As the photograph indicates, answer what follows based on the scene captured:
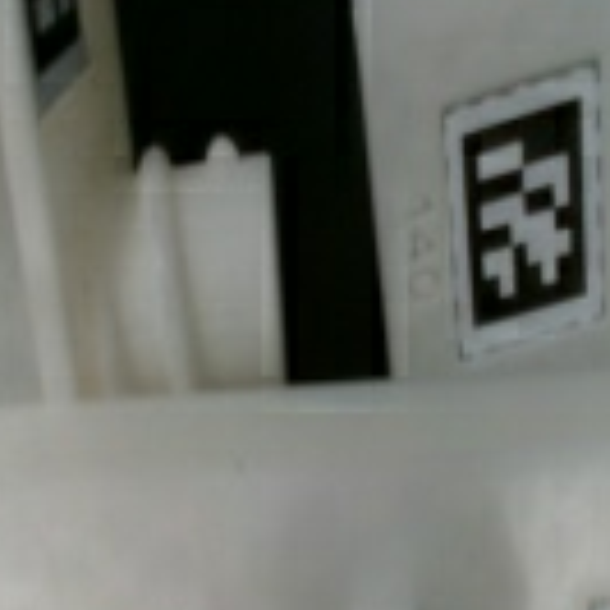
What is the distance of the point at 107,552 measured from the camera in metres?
0.073

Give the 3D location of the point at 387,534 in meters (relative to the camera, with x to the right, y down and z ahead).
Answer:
(0.008, 0.013, 0.072)

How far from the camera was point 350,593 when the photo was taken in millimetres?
73

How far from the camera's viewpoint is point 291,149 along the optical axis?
0.433 feet

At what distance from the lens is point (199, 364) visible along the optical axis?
0.097 metres

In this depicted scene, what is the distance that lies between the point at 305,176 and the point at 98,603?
0.069 meters

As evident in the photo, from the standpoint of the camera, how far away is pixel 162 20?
0.127 meters

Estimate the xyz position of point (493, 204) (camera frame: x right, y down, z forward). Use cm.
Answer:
(3.2, -1.0, 12.2)

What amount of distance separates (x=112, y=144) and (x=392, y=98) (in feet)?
0.149

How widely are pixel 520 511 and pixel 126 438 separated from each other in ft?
0.132

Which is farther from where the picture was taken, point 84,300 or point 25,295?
point 25,295

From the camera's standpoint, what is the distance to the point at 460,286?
0.125 metres

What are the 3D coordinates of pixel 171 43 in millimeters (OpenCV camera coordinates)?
(-23, -25, 128)

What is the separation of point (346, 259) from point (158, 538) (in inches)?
2.75

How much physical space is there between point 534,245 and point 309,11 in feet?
0.148

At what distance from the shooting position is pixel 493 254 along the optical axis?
0.124m

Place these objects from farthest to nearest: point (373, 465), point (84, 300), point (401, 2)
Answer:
point (401, 2)
point (84, 300)
point (373, 465)

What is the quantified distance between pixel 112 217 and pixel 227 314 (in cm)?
1.6

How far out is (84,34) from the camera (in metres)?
0.108

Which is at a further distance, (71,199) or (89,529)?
(71,199)

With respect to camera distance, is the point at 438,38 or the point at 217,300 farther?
the point at 438,38

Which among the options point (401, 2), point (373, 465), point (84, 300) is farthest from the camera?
point (401, 2)

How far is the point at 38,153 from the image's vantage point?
86 mm
